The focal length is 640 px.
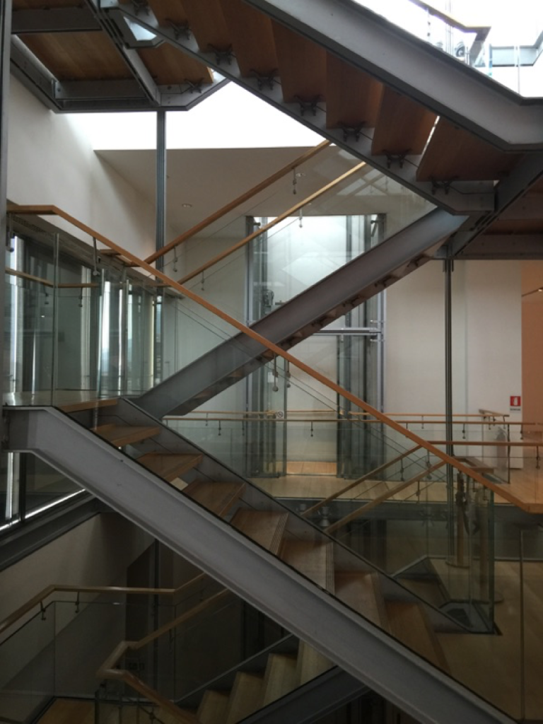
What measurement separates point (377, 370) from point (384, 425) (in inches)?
255

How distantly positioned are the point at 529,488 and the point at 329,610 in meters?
5.51

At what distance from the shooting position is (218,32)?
413 cm

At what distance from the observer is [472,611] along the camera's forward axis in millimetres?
3979

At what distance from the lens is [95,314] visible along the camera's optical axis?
151 inches

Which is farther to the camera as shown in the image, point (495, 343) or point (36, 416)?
point (495, 343)

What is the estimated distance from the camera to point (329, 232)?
5.43 meters

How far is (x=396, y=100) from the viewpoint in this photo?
371 cm

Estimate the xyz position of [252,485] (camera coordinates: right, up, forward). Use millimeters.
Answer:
(-119, -753, 3912)

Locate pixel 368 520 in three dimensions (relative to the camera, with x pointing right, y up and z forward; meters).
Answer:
(0.60, -0.98, 3.96)

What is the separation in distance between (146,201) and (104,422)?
7128mm

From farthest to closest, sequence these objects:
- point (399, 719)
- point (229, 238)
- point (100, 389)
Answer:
point (229, 238), point (399, 719), point (100, 389)

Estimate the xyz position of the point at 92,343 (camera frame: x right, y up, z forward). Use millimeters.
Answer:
(-1064, 111, 3807)

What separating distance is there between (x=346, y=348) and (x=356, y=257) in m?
4.65

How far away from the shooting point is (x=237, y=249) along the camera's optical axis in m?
5.60

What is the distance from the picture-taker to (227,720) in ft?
14.5

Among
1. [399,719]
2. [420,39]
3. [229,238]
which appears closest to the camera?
[420,39]

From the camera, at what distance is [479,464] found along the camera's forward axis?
204 inches

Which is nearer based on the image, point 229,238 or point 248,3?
point 248,3

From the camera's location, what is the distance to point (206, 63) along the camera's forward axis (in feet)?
14.6

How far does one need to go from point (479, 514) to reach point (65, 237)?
9.62 feet

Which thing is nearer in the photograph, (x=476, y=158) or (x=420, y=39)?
(x=420, y=39)

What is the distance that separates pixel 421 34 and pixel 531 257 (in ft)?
11.3
